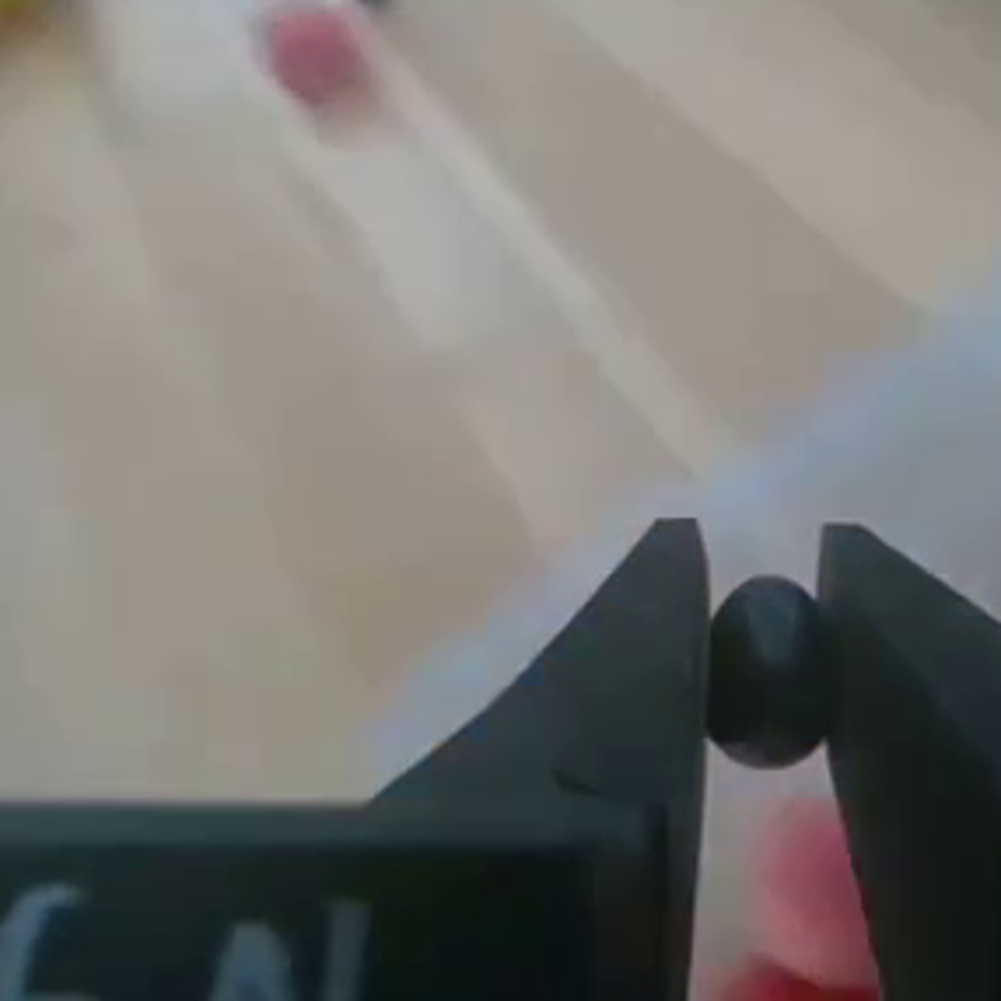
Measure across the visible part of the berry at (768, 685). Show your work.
Real size ≈ 1.6 cm
Opposite edges: (768, 579), (768, 768)
Size in the image = 768 - 579 = 189 px
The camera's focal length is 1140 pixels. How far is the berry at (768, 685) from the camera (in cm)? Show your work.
Depth = focal length · real size / size in the image = 1140 · 1.6 / 189 = 9.7 cm
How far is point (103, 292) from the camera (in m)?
0.327
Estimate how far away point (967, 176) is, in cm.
25.5
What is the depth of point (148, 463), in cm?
28.1
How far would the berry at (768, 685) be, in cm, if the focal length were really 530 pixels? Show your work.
Depth = focal length · real size / size in the image = 530 · 1.6 / 189 = 4.5 cm
